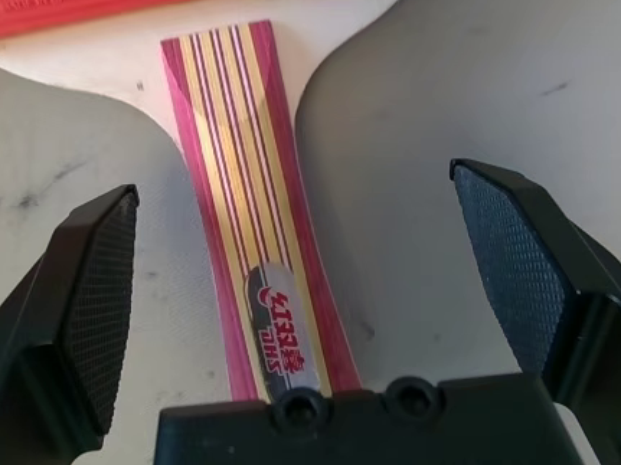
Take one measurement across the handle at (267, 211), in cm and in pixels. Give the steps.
Real size ~ 2.5 cm
Edge pixels: (203, 225), (306, 204)
Apparent size = sqrt((306 - 203)**2 + (225 - 204)**2) = 105 px
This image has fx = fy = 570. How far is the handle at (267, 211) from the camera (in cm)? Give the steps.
Distance = focal length * real size / apparent size = 570 * 2.5 / 105 = 13.6 cm
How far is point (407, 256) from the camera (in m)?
0.156
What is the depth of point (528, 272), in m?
0.098
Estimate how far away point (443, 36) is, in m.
0.152
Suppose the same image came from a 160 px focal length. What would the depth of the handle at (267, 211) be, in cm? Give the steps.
Distance = focal length * real size / apparent size = 160 * 2.5 / 105 = 3.8 cm
